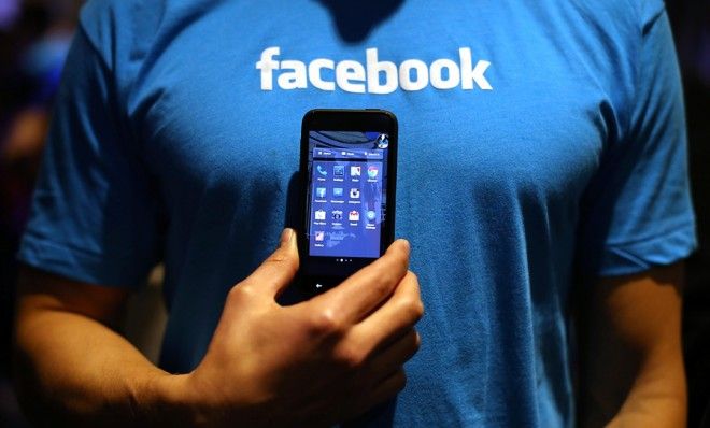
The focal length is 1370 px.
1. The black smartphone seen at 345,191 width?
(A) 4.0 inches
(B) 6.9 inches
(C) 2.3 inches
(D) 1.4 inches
C
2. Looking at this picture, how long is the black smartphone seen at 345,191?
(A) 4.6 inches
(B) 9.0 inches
A
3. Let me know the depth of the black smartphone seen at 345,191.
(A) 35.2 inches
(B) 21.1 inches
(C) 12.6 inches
A
